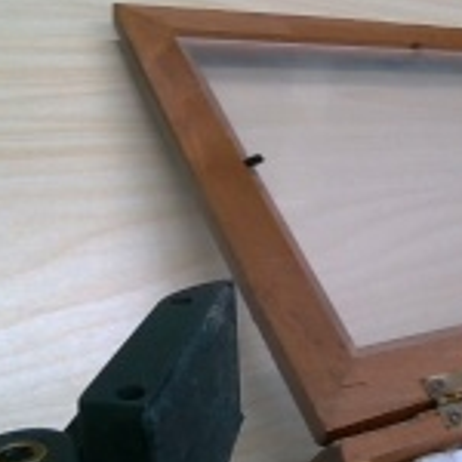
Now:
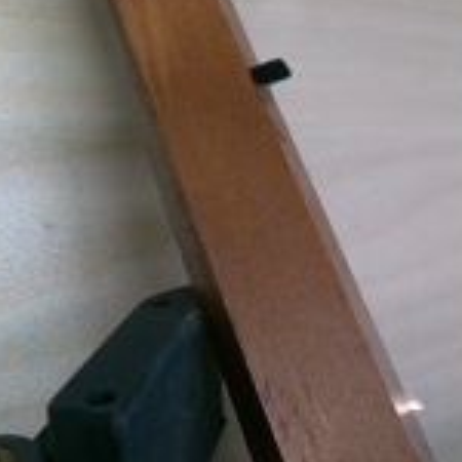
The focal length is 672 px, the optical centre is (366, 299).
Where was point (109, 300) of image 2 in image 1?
[182, 284]
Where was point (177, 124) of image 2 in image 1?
[208, 187]
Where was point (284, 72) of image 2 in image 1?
[260, 159]
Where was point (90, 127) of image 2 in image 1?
[165, 203]
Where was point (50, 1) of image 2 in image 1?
[140, 144]
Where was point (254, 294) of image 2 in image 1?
[247, 252]
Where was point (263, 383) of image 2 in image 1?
[252, 284]
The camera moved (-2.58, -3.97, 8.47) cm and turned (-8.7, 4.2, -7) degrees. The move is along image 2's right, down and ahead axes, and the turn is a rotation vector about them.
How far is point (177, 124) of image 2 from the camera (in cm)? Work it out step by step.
Match in image 1: (208, 187)
Lens distortion: small
With the camera's turn undone = (208, 187) rotated by (8.7, -4.2, 7) degrees = (170, 52)
Parallax in y = 52 - 124 = -72 px
Pixels from centre = 52 - 299 = -247 px
Depth = (focal length * move down - pixels from centre * move ahead) / parallax = (672 * (-3.97) - (-247) * 8.47) / (-72) = (-2667.84 - (-2092.09)) / (-72) = -575.75 / (-72) = 8.0 cm
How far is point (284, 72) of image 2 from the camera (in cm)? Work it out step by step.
Match in image 1: (260, 159)
Lens distortion: small
With the camera's turn undone = (260, 159) rotated by (8.7, -4.2, 7) degrees = (228, 30)
Parallax in x = 228 - 284 = -56 px
Pixels from centre = 228 - 366 = -138 px
Depth = (focal length * move right - pixels from centre * move ahead) / parallax = (672 * (-2.58) - (-138) * 8.47) / (-56) = (-1733.76 - (-1168.86)) / (-56) = -564.9 / (-56) = 10.1 cm
